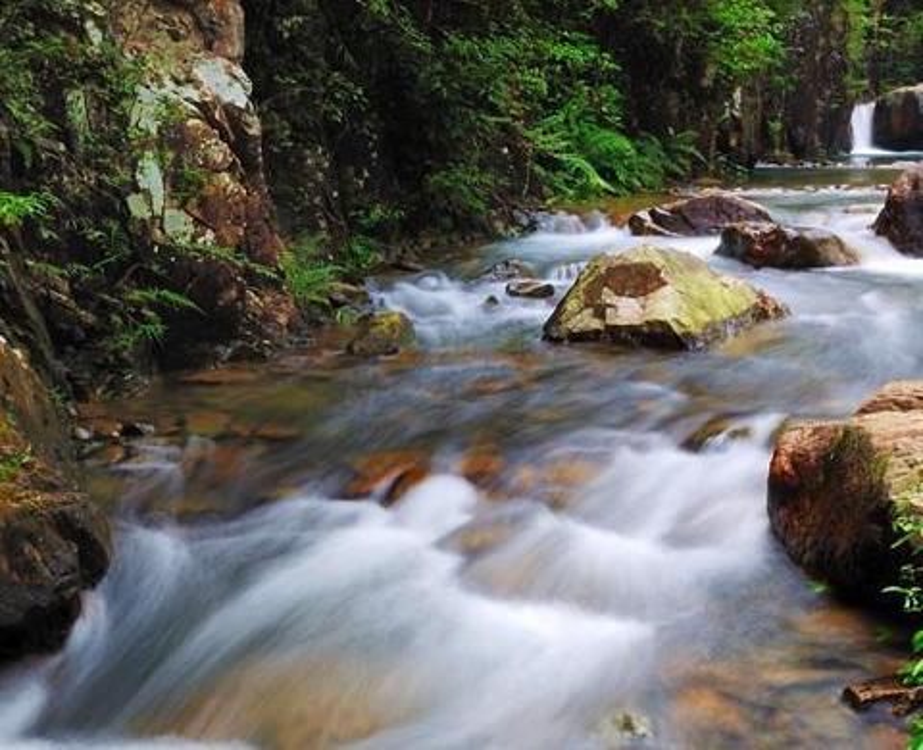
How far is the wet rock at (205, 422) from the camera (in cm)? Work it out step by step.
Opposite edges: (186, 418), (230, 423)
Physical size: about 26.6 cm
Size in the image = sqrt((230 - 186)^2 + (423 - 418)^2) = 44 px
Focal length: about 910 px
Depth = focal length * physical size / size in the image = 910 * 26.6 / 44 = 550.1 cm
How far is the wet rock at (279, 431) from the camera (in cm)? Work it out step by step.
Opposite edges: (254, 431), (303, 431)
Physical size: about 28.8 cm
Size in the image = 303 - 254 = 49 px
Depth = focal length * physical size / size in the image = 910 * 28.8 / 49 = 534.9 cm
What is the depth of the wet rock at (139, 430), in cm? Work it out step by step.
Opposite edges: (118, 430), (155, 430)
Physical size: about 21.4 cm
Size in the image = 155 - 118 = 37 px
Depth = focal length * physical size / size in the image = 910 * 21.4 / 37 = 526.3 cm
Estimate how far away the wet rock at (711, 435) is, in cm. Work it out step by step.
Opposite edges: (681, 446), (749, 425)
Physical size: about 37.9 cm
Size in the image = sqrt((749 - 681)^2 + (446 - 425)^2) = 71 px
Depth = focal length * physical size / size in the image = 910 * 37.9 / 71 = 485.8 cm
